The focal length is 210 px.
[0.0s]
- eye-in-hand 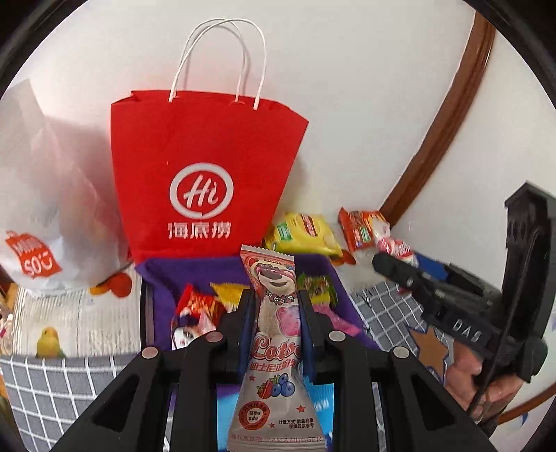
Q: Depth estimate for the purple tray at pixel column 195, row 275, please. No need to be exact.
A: Approx. 33 cm.
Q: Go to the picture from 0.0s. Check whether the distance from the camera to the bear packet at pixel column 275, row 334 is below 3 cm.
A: No.
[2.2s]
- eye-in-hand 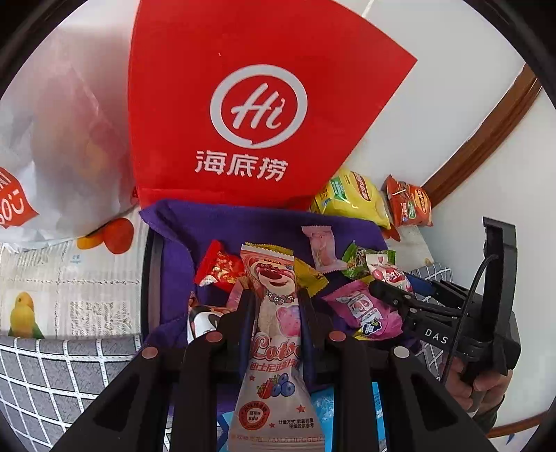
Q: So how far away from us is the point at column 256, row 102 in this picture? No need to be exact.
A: Approx. 15 cm.
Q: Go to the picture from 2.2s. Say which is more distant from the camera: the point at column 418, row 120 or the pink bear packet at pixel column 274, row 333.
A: The point at column 418, row 120.
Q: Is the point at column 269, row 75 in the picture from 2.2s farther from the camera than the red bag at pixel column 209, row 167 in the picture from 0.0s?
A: No.
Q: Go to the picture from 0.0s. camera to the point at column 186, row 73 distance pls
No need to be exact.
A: Approx. 21 cm.
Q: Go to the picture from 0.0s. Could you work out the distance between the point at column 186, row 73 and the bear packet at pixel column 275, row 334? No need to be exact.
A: Approx. 32 cm.
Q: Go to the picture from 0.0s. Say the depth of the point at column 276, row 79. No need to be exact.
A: Approx. 26 cm.
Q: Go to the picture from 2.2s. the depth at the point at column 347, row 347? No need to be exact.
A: Approx. 7 cm.
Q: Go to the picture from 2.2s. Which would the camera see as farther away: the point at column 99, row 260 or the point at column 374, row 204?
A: The point at column 374, row 204.
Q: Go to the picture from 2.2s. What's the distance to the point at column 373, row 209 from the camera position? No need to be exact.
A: Approx. 36 cm.
